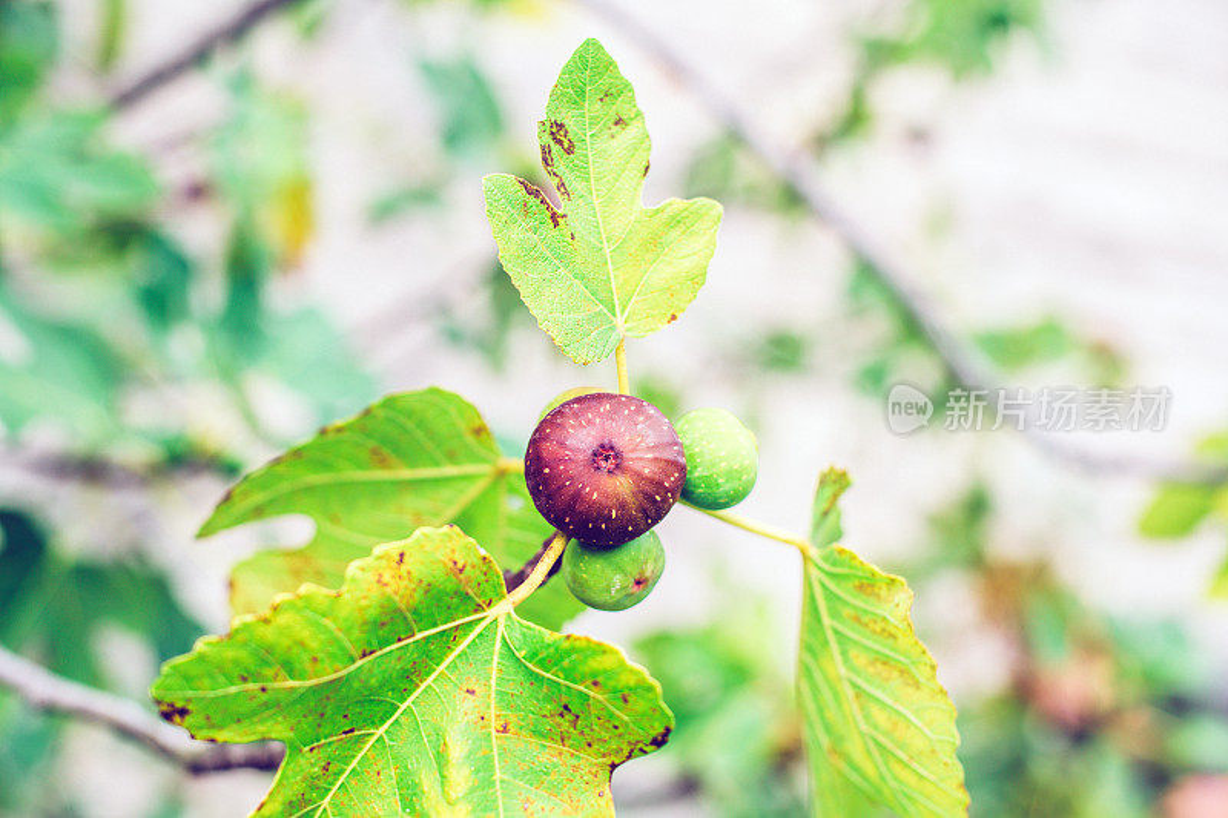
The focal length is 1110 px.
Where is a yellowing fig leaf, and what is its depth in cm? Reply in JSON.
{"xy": [419, 692], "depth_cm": 27.8}
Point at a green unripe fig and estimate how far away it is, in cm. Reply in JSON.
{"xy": [717, 458], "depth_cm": 30.4}
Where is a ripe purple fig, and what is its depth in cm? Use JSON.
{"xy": [605, 467], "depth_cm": 27.6}
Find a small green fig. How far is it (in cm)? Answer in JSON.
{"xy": [614, 571], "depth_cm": 29.0}
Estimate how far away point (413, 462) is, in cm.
34.2
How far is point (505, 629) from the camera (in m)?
0.280
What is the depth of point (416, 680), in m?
0.277
